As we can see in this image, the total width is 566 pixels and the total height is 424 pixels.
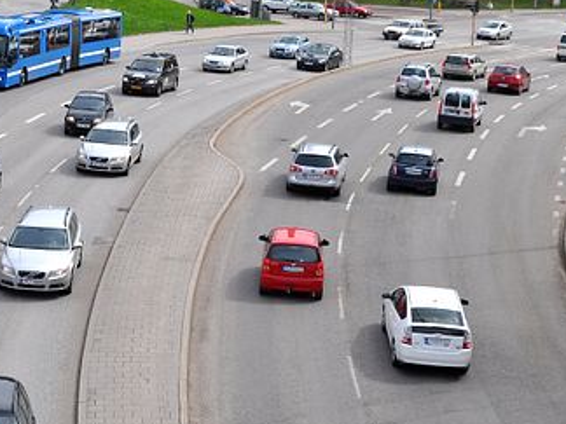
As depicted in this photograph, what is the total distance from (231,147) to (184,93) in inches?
460

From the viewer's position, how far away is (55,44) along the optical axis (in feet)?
200

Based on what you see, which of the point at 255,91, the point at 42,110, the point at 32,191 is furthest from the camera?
the point at 255,91

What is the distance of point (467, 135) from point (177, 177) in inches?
642

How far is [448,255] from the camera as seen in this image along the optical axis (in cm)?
3838

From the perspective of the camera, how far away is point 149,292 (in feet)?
104

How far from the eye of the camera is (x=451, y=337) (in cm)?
2860

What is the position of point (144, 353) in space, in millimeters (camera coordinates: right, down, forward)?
(-2729, 2785, 27721)

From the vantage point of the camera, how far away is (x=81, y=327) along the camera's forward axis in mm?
29518

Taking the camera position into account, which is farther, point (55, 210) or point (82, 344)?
point (55, 210)

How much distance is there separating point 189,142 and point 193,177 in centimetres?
596

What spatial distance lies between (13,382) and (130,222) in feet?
51.1

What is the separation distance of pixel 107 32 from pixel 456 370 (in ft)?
134

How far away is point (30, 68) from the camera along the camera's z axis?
192 feet

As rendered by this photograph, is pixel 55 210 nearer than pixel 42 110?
Yes

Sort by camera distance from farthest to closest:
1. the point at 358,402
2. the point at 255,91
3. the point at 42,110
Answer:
the point at 255,91 → the point at 42,110 → the point at 358,402

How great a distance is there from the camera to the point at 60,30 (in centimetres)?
6136

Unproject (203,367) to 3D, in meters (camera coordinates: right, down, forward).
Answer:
(-1.60, 3.13, 28.41)

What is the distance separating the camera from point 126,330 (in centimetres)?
2898

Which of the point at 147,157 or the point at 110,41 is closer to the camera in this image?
the point at 147,157

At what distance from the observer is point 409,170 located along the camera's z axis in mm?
44475

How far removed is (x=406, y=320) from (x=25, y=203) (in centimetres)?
1451

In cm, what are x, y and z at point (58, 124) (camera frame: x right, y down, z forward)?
(-806, -315, 5064)
